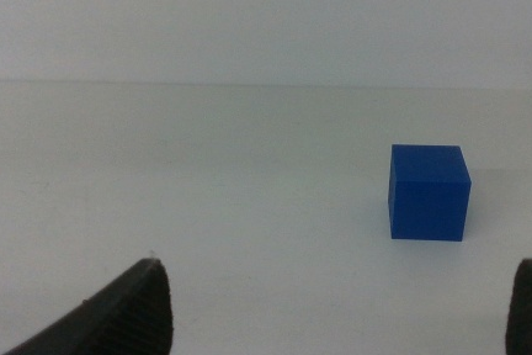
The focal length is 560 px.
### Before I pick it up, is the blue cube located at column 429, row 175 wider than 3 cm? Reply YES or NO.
YES

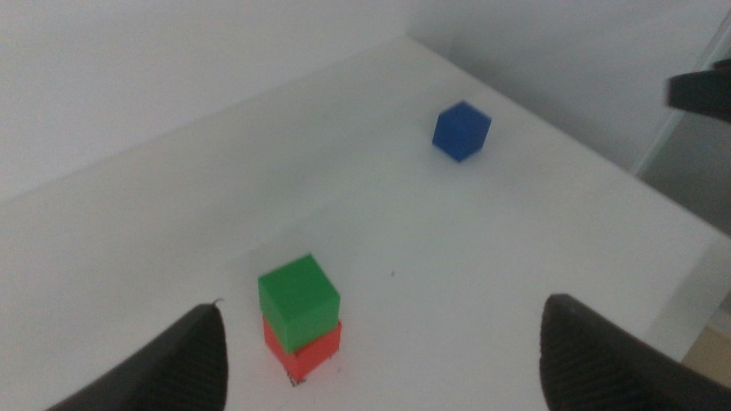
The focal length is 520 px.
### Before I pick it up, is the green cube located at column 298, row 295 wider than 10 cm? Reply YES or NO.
NO

